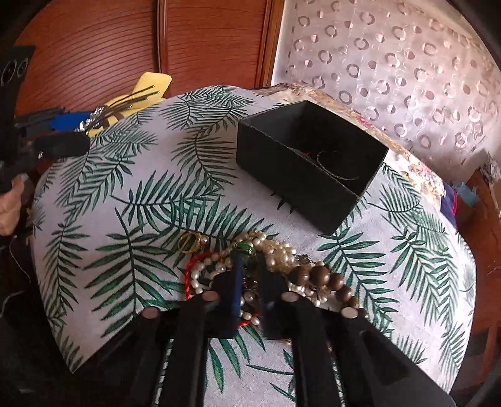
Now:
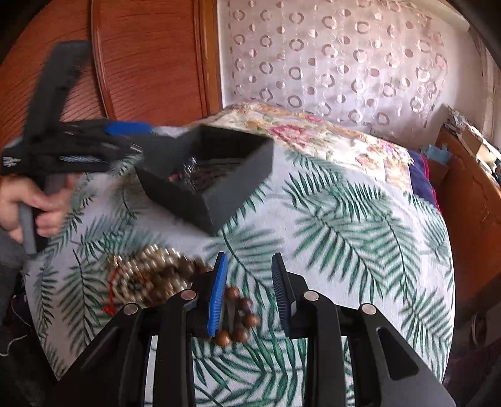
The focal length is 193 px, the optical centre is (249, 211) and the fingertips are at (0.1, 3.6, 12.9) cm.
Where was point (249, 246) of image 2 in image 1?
[359, 254]
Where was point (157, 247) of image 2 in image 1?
[267, 238]
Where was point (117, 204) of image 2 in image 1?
[189, 162]
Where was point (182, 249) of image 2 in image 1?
[294, 245]
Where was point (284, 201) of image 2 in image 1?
[382, 213]
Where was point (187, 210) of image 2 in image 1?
[310, 200]
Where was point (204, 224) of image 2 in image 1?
[323, 220]
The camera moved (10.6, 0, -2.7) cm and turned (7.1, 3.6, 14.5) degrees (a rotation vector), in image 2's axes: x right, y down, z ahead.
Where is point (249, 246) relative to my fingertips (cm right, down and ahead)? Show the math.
Match in image 1: (359, 254)
Lens distortion: too large to triangulate
Depth by eye ≈ 19.0 cm
Right of the camera = (x - centre x) × depth / focal length = (249 - 249) × 19.0 / 193 = 0.0 cm
Down from the camera = (y - centre y) × depth / focal length = (246 - 211) × 19.0 / 193 = 3.4 cm
From the fingertips = (right, down, depth) - fingertips = (0.0, 3.4, 19.0) - (0.1, 3.6, 12.9) = (-0.1, -0.2, 6.1) cm
Between the fingers? no
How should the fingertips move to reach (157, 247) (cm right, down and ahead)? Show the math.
Match in image 1: (267, 238)
Lens distortion: too large to triangulate
Depth by eye ≈ 17.8 cm
Right of the camera ≈ -9.3 cm
Down from the camera ≈ 3.7 cm
From the fingertips = (right, down, depth) - fingertips = (-9.3, 3.7, 17.8) - (0.1, 3.6, 12.9) = (-9.4, 0.1, 4.9) cm
Between the fingers? no
